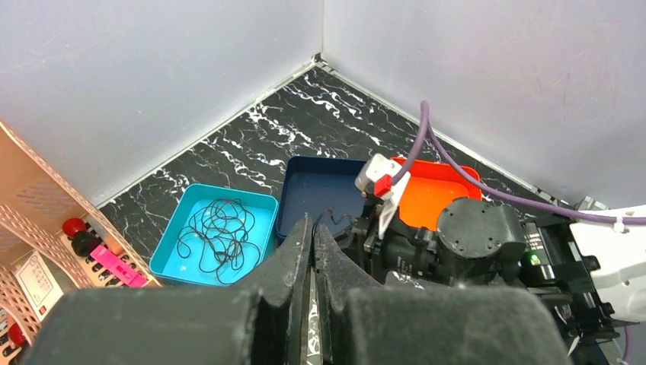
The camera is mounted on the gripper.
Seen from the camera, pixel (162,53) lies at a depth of 62 cm.
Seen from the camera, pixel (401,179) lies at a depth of 33 cm.
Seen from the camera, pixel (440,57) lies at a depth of 70 cm.
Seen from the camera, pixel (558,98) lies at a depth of 59 cm.
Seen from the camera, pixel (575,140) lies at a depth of 61 cm.
